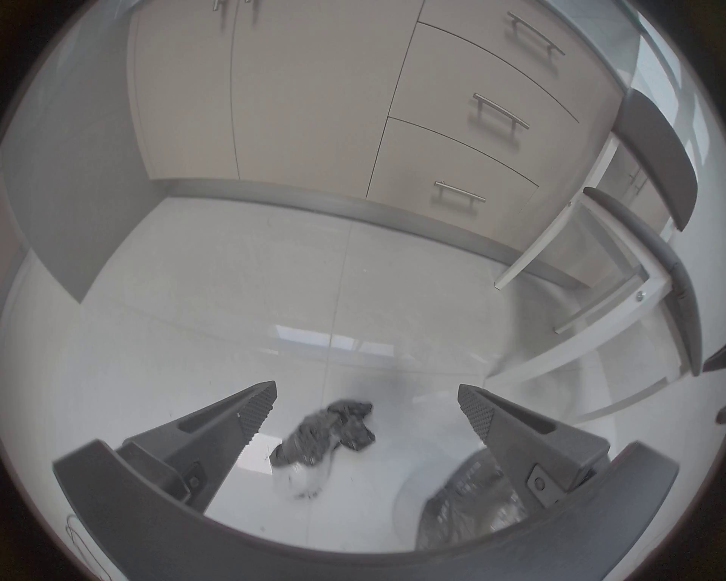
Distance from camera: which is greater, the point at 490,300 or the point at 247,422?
the point at 490,300
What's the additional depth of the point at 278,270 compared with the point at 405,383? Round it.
about 9 centimeters
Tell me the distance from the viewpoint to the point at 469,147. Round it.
about 36 centimeters
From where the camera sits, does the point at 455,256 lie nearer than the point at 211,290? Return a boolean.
false
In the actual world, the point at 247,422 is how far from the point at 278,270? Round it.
about 43 centimeters
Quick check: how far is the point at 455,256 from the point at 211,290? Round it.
about 74 centimeters
